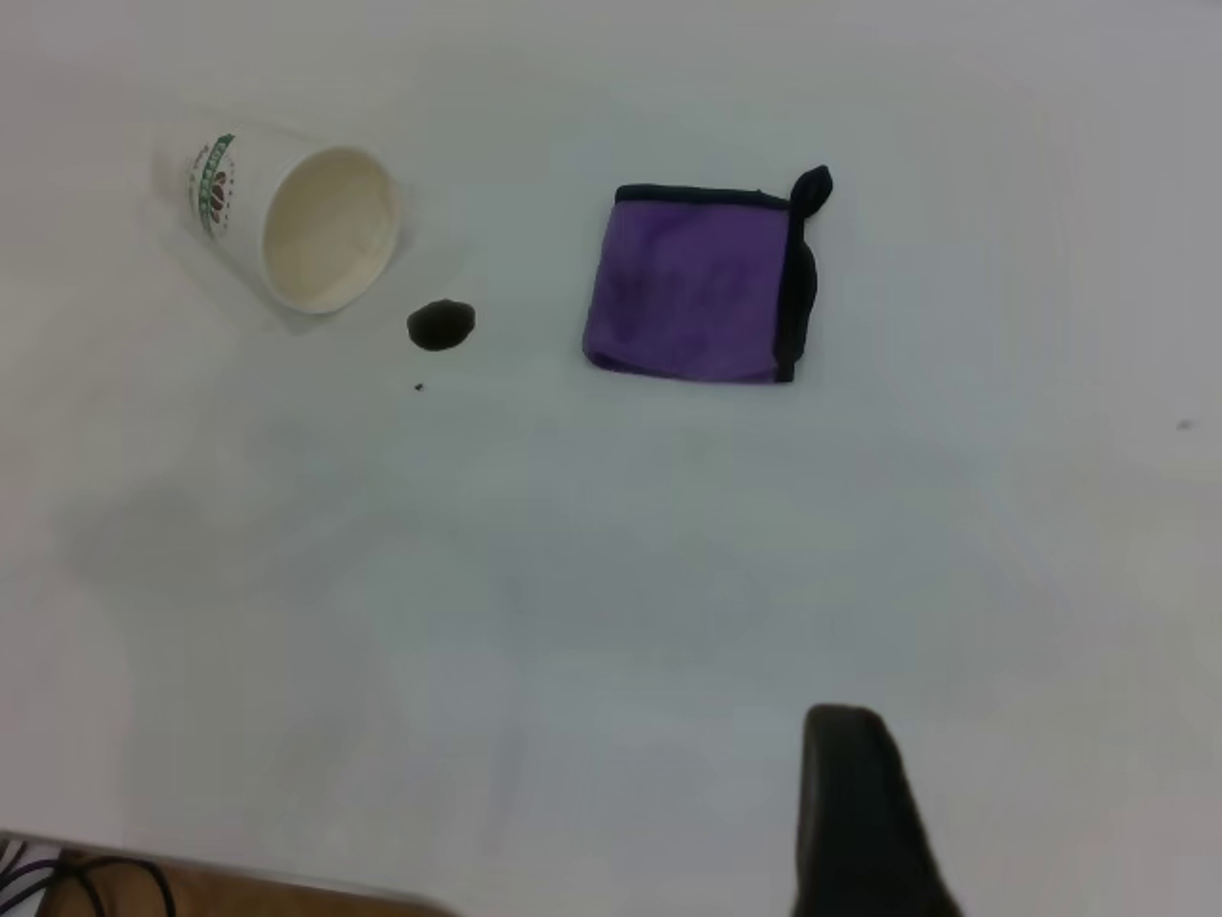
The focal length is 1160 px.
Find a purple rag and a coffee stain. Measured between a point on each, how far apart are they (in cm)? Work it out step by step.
Purple rag: pixel (697, 306), depth ≈ 59.3 cm
Coffee stain: pixel (442, 323), depth ≈ 61.0 cm
Gap in the image plane ≈ 13.3 cm
Depth gap = 61.0 − 59.3 = 1.7 cm
Total distance = √(gap in the image plane² + depth gap²) = √(13.3² + 1.7²) = 13.4 cm
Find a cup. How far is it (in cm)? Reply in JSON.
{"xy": [296, 220], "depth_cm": 60.1}
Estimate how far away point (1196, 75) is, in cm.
66.2
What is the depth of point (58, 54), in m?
0.750
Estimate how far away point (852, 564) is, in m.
0.518
